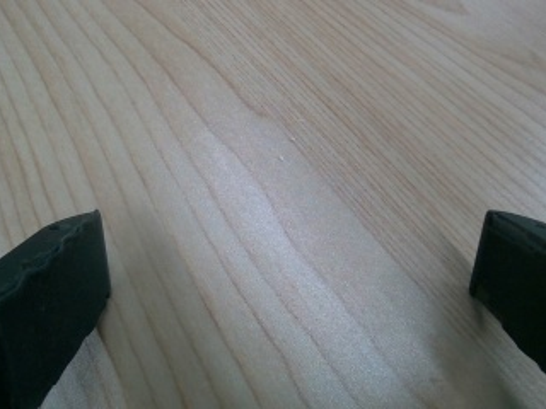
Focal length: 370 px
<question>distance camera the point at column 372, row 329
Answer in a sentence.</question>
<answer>The depth is 9.2 centimetres.</answer>
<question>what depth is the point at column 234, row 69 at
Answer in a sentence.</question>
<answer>Its depth is about 12.9 centimetres.</answer>
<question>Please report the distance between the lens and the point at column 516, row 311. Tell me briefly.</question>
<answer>Close to 7.6 centimetres.</answer>
